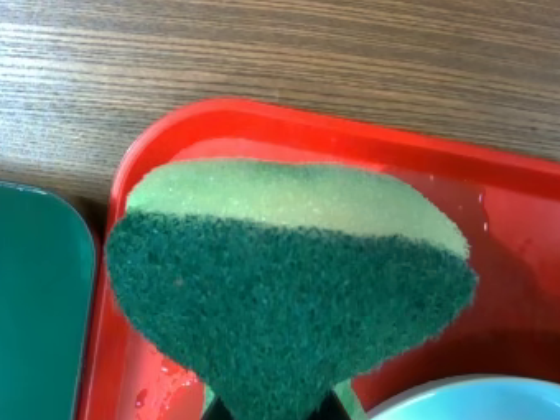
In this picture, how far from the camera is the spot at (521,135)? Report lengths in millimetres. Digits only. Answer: 240
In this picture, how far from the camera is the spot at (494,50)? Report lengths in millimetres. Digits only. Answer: 235
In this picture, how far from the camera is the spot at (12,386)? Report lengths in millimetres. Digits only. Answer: 236
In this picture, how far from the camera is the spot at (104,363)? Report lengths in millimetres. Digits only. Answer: 231
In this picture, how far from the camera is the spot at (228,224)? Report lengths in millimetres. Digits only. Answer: 69
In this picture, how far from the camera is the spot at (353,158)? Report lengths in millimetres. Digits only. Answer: 233
